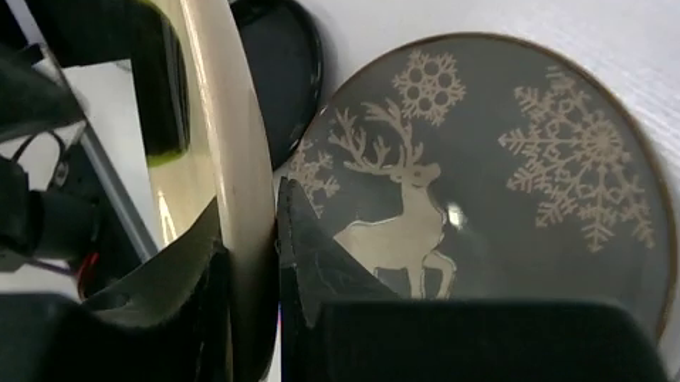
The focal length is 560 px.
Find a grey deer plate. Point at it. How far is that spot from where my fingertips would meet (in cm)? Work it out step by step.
Where the fingertips would meet: at (264, 193), depth ~ 14.9 cm
Grey deer plate: at (472, 166), depth ~ 29.7 cm
Forward = object depth - fingertip depth = 29.7 - 14.9 = 14.8 cm
Right of the fingertips ~ 10.5 cm
Down from the fingertips ~ 0.5 cm
Distance = sqrt(forward**2 + right**2 + down**2) = sqrt(14.8**2 + 10.5**2 + 0.5**2) = 18.2 cm
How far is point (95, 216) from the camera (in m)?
0.519
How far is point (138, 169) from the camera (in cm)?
51.8
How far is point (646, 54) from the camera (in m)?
0.259
